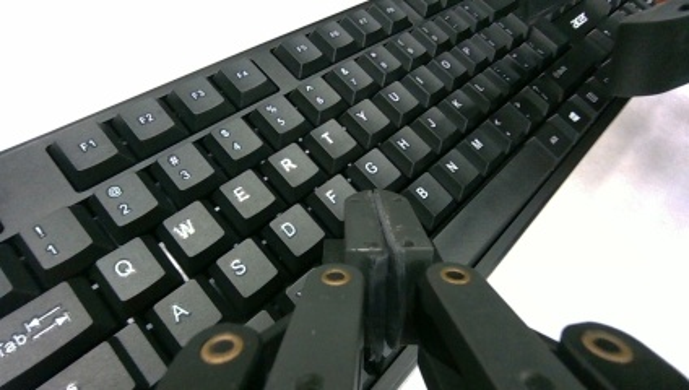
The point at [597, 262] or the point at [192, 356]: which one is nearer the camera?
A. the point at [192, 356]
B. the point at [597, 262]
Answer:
A.
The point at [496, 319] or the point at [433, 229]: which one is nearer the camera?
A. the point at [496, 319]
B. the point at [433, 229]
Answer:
A.
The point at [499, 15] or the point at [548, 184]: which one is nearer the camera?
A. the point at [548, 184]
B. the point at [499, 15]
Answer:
A.
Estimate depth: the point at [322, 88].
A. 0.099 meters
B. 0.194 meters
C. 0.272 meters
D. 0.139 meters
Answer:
D.
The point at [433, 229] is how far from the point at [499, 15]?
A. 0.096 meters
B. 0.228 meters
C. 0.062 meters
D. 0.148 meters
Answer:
D.
